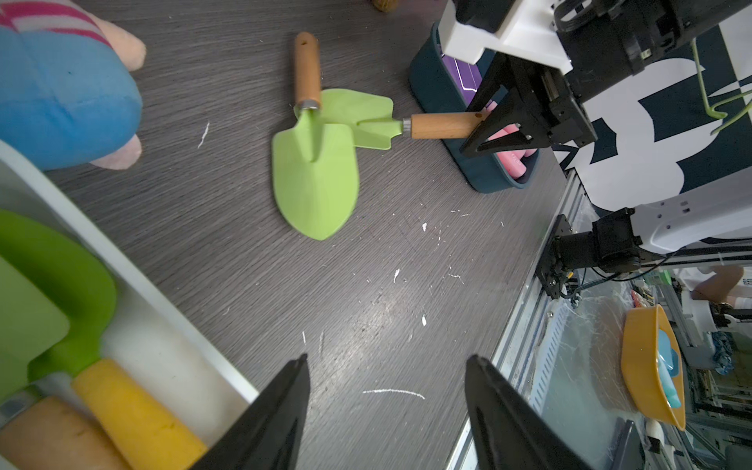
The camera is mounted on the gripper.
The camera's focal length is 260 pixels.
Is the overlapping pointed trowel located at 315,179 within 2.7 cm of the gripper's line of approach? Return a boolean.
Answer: false
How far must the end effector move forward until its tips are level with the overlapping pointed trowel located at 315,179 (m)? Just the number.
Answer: 0.150
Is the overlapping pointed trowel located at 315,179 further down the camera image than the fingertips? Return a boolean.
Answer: false
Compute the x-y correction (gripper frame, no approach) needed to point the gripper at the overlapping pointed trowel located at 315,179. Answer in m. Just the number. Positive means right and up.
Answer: -0.056, 0.021
